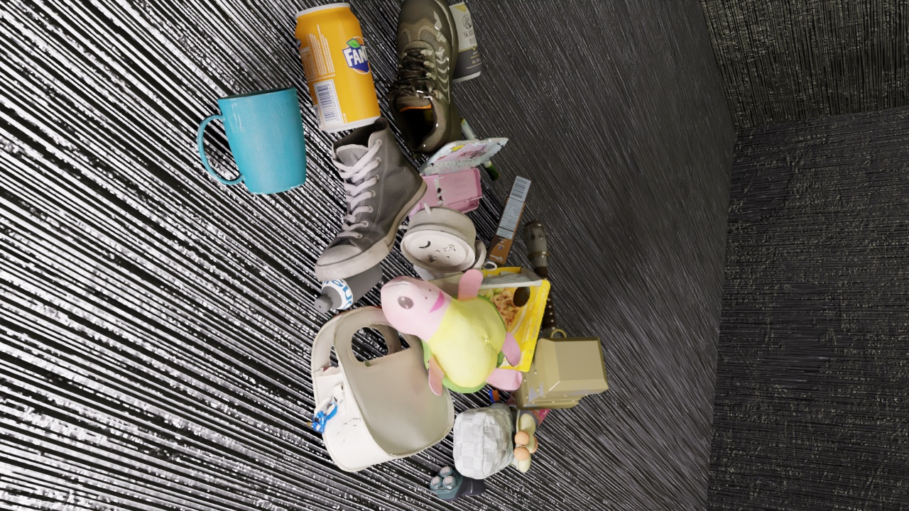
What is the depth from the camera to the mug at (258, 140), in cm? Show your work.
Edges: (196, 141), (305, 141)
Actual size across the view ~ 11.6 cm
Apparent size = 305 - 196 = 109 px
Focal length ~ 650 px
Depth = focal length * actual size / apparent size = 650 * 11.6 / 109 = 69.2 cm
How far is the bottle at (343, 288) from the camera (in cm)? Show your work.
Edges: (314, 301), (380, 279)
Actual size across the view ~ 8.8 cm
Apparent size = sqrt((380 - 314)**2 + (301 - 279)**2) = 70 px
Depth = focal length * actual size / apparent size = 650 * 8.8 / 70 = 81.7 cm
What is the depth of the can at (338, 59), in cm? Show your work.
Edges: (320, 5), (350, 129)
Actual size across the view ~ 15.7 cm
Apparent size = sqrt((350 - 320)**2 + (129 - 5)**2) = 128 px
Depth = focal length * actual size / apparent size = 650 * 15.7 / 128 = 79.7 cm
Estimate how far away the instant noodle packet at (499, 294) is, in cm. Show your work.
Edges: (438, 278), (527, 371)
Actual size across the view ~ 19.6 cm
Apparent size = sqrt((527 - 438)**2 + (371 - 278)**2) = 129 px
Depth = focal length * actual size / apparent size = 650 * 19.6 / 129 = 98.8 cm
